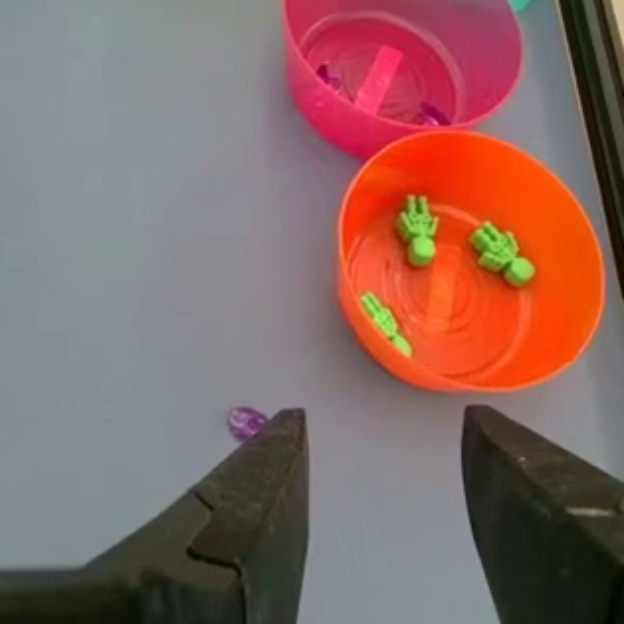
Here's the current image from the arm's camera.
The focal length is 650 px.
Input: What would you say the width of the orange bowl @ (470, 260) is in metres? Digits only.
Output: 0.115
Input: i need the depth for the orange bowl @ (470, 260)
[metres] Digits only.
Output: 0.313
